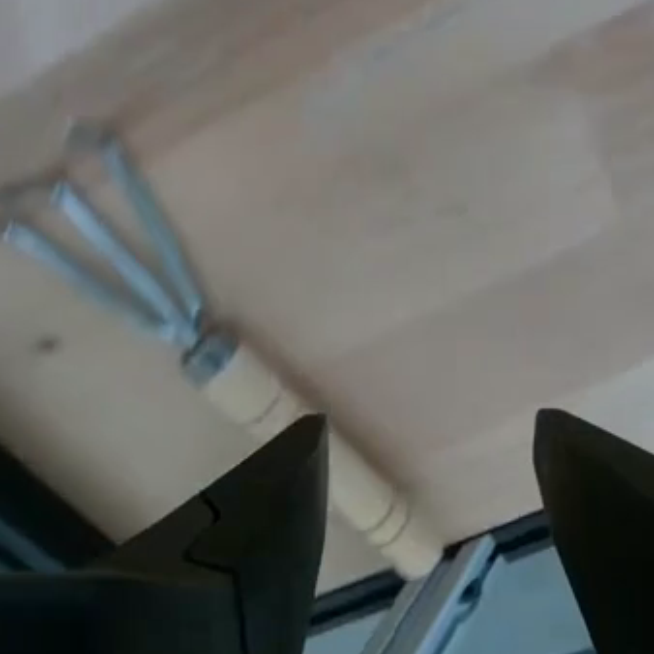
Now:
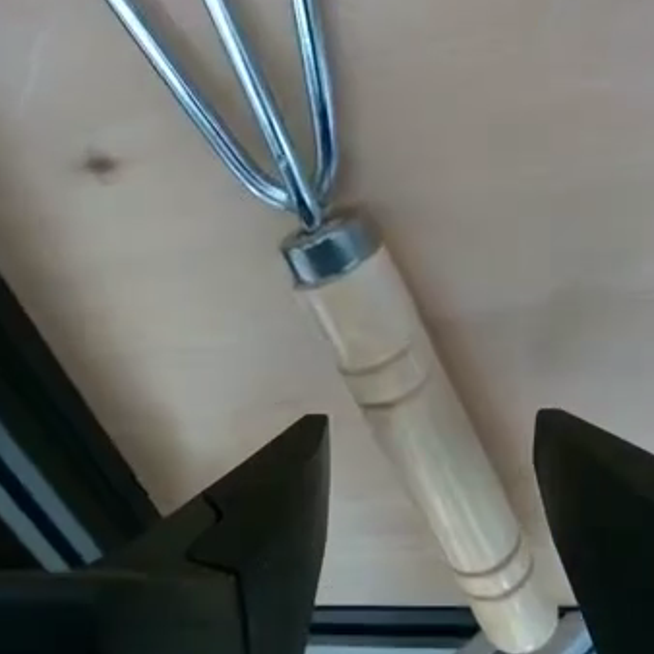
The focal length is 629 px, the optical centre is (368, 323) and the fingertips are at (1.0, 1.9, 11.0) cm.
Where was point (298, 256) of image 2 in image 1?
[194, 363]
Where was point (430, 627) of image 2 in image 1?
[375, 593]
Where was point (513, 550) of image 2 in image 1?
[391, 505]
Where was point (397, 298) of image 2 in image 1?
[262, 370]
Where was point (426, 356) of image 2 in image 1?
[293, 399]
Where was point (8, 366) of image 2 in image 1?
[15, 496]
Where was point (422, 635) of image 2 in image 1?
[373, 601]
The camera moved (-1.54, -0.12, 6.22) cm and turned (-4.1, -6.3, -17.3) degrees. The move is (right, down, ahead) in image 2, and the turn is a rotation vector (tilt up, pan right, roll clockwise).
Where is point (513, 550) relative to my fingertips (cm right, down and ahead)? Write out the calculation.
Match in image 1: (391, 505)
Lens distortion: small
With the camera's turn undone = (391, 505) rotated by (4.1, 6.3, 17.3) degrees = (411, 467)
Parallax in x = 411 - 513 = -102 px
Pixels from centre = 411 - 368 = 43 px
Depth = (focal length · move right - pixels from centre · move ahead) / parallax = (629 · (-1.54) - 43 · 6.22) / (-102) = (-968.66 - 267.46) / (-102) = -1236.12 / (-102) = 12.1 cm
Right of the camera = (x - centre x) · depth / focal length = (513 - 368) · 12.1 / 629 = 2.8 cm
Down from the camera = (y - centre y) · depth / focal length = (550 - 323) · 12.1 / 629 = 4.4 cm
Offset = (right, down, depth) - fingertips = (2.8, 4.4, 12.1) - (1.0, 1.9, 11.0) = (1.8, 2.5, 1.1) cm
If I closed now, would that point be between the fingertips? no
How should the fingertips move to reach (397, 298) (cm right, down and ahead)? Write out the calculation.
Match in image 1: (262, 370)
Lens distortion: small
With the camera's turn undone = (262, 370) rotated by (4.1, 6.3, 17.3) degrees = (329, 302)
Parallax in x = 329 - 397 = -68 px
Pixels from centre = 329 - 368 = -39 px
Depth = (focal length · move right - pixels from centre · move ahead) / parallax = (629 · (-1.54) - (-39) · 6.22) / (-68) = (-968.66 - (-242.58)) / (-68) = -726.08 / (-68) = 10.7 cm
Right of the camera = (x - centre x) · depth / focal length = (397 - 368) · 10.7 / 629 = 0.5 cm
Down from the camera = (y - centre y) · depth / focal length = (298 - 323) · 10.7 / 629 = -0.4 cm
Offset = (right, down, depth) - fingertips = (0.5, -0.4, 10.7) - (1.0, 1.9, 11.0) = (-0.5, -2.3, -0.3) cm
If I closed now, would that point be between the fingertips? no
